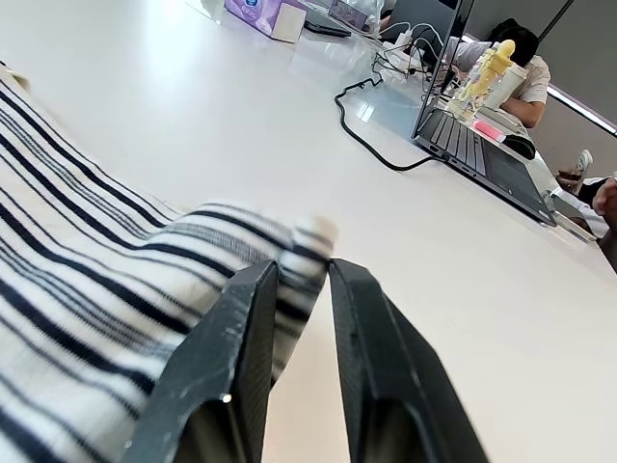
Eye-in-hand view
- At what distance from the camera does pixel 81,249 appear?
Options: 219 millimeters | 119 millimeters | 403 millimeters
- 119 millimeters
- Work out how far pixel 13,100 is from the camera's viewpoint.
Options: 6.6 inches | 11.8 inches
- 6.6 inches
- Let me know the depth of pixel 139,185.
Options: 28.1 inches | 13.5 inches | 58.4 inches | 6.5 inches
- 6.5 inches
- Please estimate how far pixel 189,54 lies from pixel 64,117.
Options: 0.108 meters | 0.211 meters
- 0.211 meters
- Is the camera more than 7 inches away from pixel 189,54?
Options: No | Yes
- Yes
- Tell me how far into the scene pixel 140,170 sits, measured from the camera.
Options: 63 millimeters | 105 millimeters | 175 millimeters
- 175 millimeters
